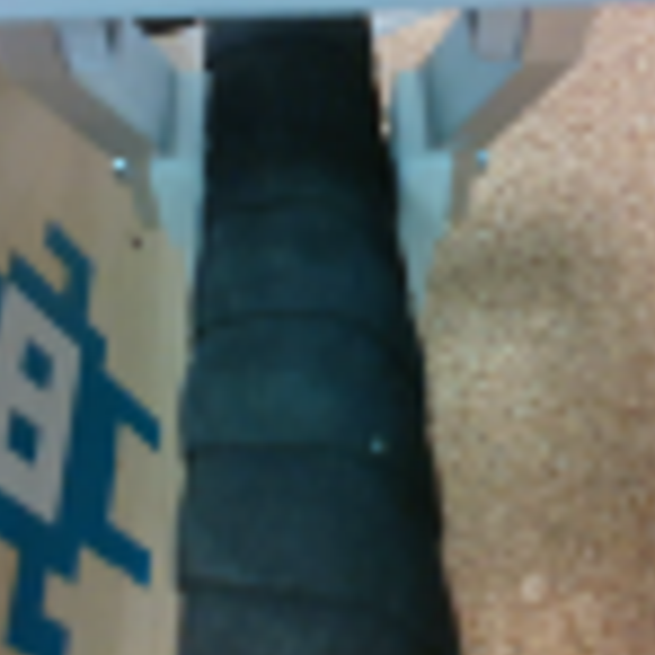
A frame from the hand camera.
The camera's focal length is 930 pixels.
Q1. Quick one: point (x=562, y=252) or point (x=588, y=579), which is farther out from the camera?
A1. Point (x=562, y=252).

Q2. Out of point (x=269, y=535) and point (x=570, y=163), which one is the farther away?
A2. Point (x=570, y=163).

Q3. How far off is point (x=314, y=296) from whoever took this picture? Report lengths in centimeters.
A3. Around 13 cm.

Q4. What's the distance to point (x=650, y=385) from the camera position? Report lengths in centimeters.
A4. Around 26 cm.

